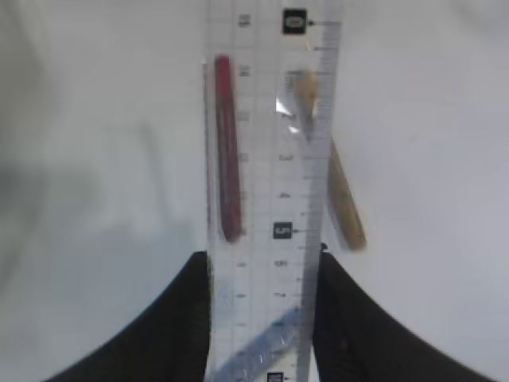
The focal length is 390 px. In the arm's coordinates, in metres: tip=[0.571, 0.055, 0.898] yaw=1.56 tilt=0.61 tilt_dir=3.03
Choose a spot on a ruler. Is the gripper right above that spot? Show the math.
Ruler: at (270, 159)
Spot straight below the gripper: (262, 280)
Error right in the picture ≈ 0.000 m
Error up in the picture ≈ 0.031 m
Picture right, in the arm's axes = (cos(yaw), sin(yaw)) = (cos(1.56), sin(1.56)) = (0.011, 1.000)
Picture up, in the arm's axes = (-sin(yaw), cos(yaw)) = (-1.000, 0.011)
Move = error right × picture right + error up × picture up = 0.000 × (0.011, 1.000) + 0.031 × (-1.000, 0.011) = (-0.031, 0.000) m
Target = tip + move = (0.571, 0.055) + (-0.031, 0.000) = (0.540, 0.055) m
Length of the move = √((-0.031)² + 0.000²) = 0.031 m
Lined up (within 0.02 m)? 0.031 ≥ 0.02, so no
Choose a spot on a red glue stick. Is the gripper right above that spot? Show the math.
Red glue stick: at (227, 159)
Spot straight below the gripper: (262, 280)
Error right in the picture ≈ -0.011 m
Error up in the picture ≈ 0.031 m
Picture right, in the arm's axes = (cos(yaw), sin(yaw)) = (cos(1.56), sin(1.56)) = (0.011, 1.000)
Picture up, in the arm's axes = (-sin(yaw), cos(yaw)) = (-1.000, 0.011)
Move = error right × picture right + error up × picture up = -0.011 × (0.011, 1.000) + 0.031 × (-1.000, 0.011) = (-0.031, -0.011) m
Target = tip + move = (0.571, 0.055) + (-0.031, -0.011) = (0.540, 0.044) m
Length of the move = √((-0.031)² + (-0.011)²) = 0.033 m
Lined up (within 0.02 m)? 0.033 ≥ 0.02, so no
